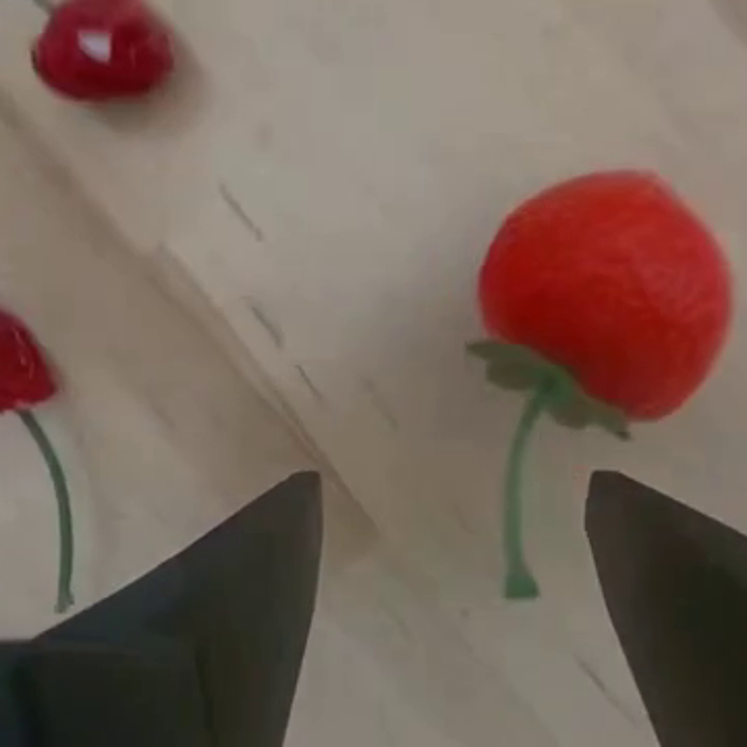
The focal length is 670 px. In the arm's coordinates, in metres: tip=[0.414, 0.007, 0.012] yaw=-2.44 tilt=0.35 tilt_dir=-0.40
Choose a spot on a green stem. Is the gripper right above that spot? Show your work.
Green stem: at (517, 494)
Going straight down, the gripper lands at: (475, 470)
Offset right in the image ≈ 0.008 m
Offset up in the image ≈ -0.005 m
Image right, in the arm's axes = (cos(yaw), sin(yaw)) = (cos(-2.44), sin(-2.44)) = (-0.764, -0.645)
Image up, in the arm's axes = (-sin(yaw), cos(yaw)) = (0.645, -0.764)
Move = offset right × image right + offset up × image up = 0.008 × (-0.764, -0.645) + (-0.005) × (0.645, -0.764) = (-0.009, -0.001) m
New position = tip + move = (0.414, 0.007) + (-0.009, -0.001) = (0.405, 0.006) m
Length of the move = √((-0.009)² + (-0.001)²) = 0.009 m
Lined up (within 0.02 m)? 0.009 < 0.02, so yes
